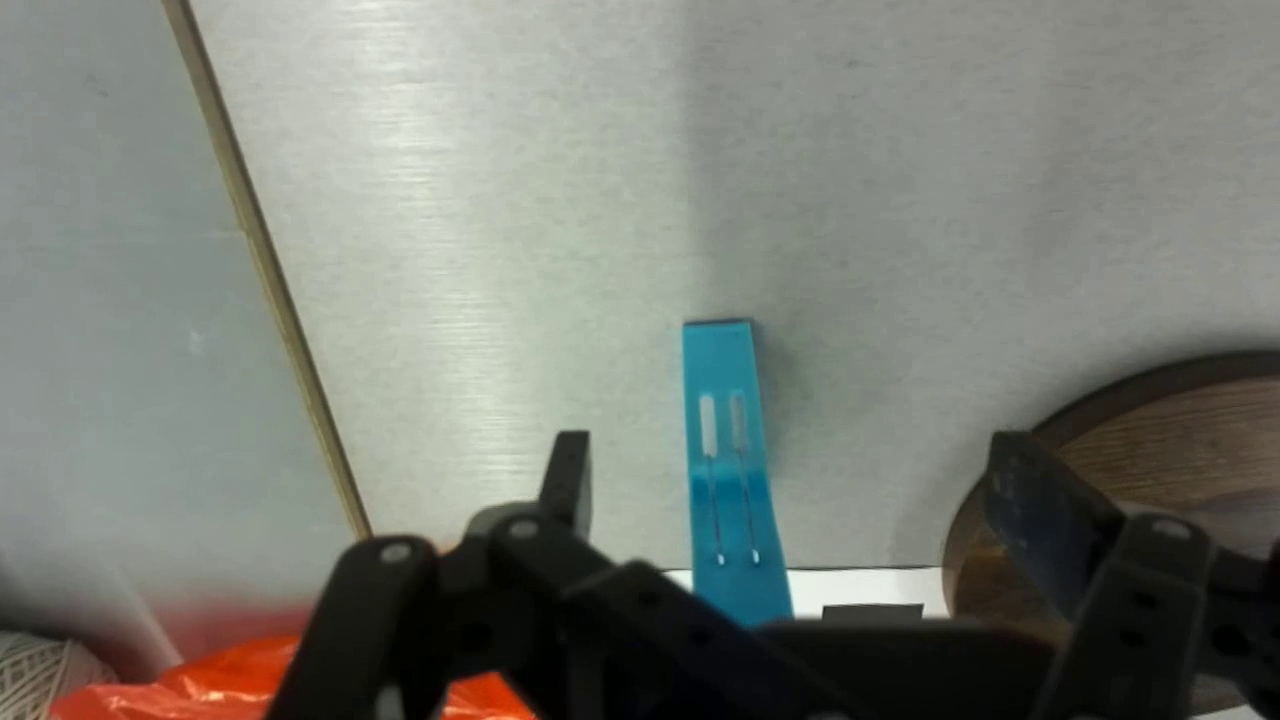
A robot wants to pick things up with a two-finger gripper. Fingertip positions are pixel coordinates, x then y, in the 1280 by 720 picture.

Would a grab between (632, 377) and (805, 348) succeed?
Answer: No

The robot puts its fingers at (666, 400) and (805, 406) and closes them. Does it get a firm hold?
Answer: No

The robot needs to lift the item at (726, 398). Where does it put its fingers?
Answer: [[644, 515], [822, 496]]

